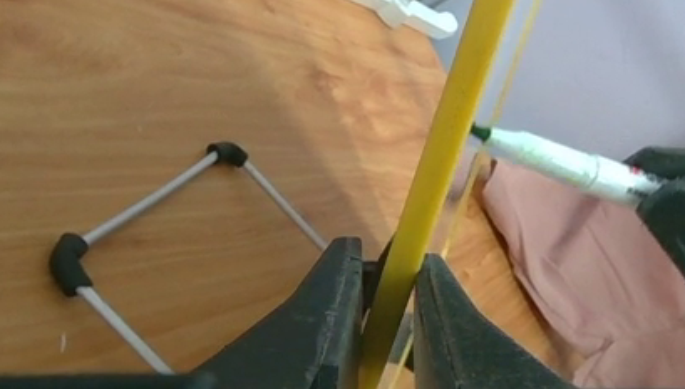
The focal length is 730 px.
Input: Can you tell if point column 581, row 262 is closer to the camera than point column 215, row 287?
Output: Nope
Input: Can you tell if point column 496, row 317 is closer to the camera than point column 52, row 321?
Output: Nope
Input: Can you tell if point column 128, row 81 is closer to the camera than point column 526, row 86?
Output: Yep
